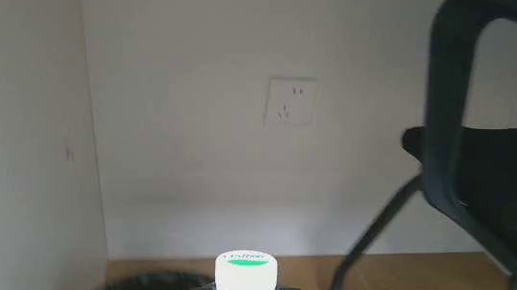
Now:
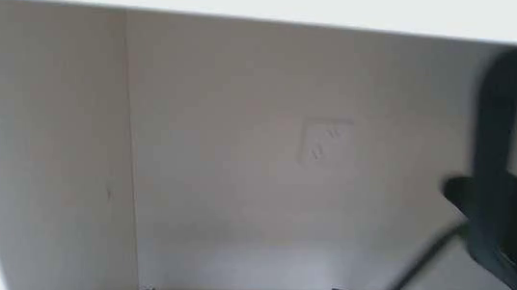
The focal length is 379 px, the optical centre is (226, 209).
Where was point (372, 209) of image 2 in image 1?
[338, 169]
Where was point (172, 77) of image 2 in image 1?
[129, 32]
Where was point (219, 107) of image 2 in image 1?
[181, 65]
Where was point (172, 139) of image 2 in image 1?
[133, 99]
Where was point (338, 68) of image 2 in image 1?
[301, 23]
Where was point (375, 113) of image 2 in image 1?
[339, 70]
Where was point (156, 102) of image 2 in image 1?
[114, 60]
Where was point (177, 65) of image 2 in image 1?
[135, 18]
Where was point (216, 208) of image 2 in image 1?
[182, 172]
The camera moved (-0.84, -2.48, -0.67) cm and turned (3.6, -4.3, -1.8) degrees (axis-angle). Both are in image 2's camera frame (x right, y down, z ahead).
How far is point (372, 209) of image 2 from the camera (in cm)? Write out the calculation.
In image 1: (338, 169)
Lens distortion: small
With the camera's turn undone = (338, 169) rotated by (-3.6, 4.3, 1.8) degrees = (370, 196)
Shift in y = 196 - 209 = -13 px
Pixels from centre = 196 - 209 = -13 px
Depth = (focal length × move down - pixels from centre × move ahead) / shift = (379 × (-2.48) - (-13) × (-0.67)) / (-13) = (-939.92 - 8.71) / (-13) = -948.63 / (-13) = 73.0 cm
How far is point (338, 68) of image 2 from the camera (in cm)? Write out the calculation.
In image 1: (301, 23)
Lens distortion: small
With the camera's turn undone = (301, 23) rotated by (-3.6, 4.3, 1.8) degrees = (334, 51)
Shift in y = 51 - 68 = -17 px
Pixels from centre = 51 - 209 = -158 px
Depth = (focal length × move down - pixels from centre × move ahead) / shift = (379 × (-2.48) - (-158) × (-0.67)) / (-17) = (-939.92 - 105.86) / (-17) = -1045.78 / (-17) = 61.5 cm
